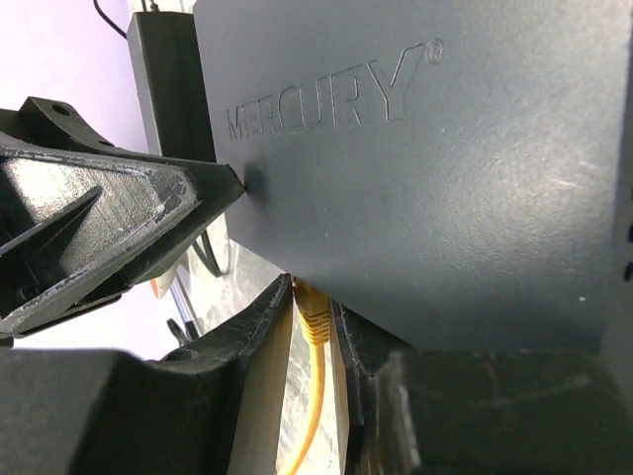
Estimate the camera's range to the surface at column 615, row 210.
I'd estimate 1.6 inches.
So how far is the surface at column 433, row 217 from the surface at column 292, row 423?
Roughly 8.6 inches in a straight line.
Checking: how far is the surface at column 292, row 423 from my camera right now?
The camera is 9.5 inches from the surface at column 292, row 423.
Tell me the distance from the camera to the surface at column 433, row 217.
Close to 2.5 inches.
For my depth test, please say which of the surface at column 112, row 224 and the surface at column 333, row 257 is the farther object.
The surface at column 112, row 224 sits farther back.
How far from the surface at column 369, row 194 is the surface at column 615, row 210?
Just about 1.7 inches.
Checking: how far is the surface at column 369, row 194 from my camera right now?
It's about 3.0 inches away.
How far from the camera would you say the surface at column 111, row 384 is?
Looks like 1.3 inches.
